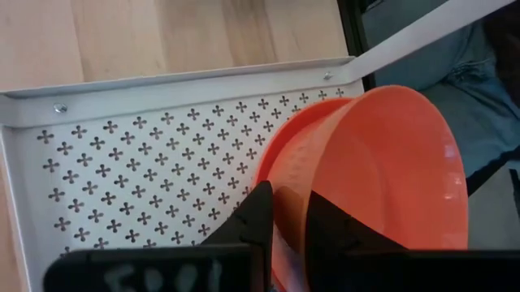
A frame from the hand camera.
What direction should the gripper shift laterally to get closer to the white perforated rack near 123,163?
left

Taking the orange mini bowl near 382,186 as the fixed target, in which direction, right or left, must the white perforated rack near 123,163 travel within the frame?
right

